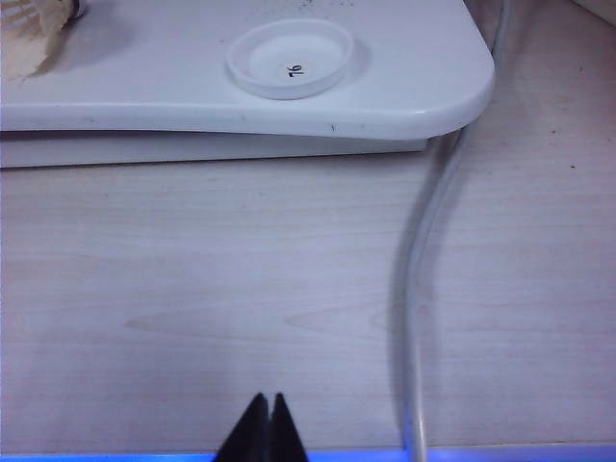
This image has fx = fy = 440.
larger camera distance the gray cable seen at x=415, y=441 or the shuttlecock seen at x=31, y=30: the shuttlecock
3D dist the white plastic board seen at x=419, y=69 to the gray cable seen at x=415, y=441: 7.0 inches
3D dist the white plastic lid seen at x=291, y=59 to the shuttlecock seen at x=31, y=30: 6.3 inches
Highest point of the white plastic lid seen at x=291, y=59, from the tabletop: 2.6 inches
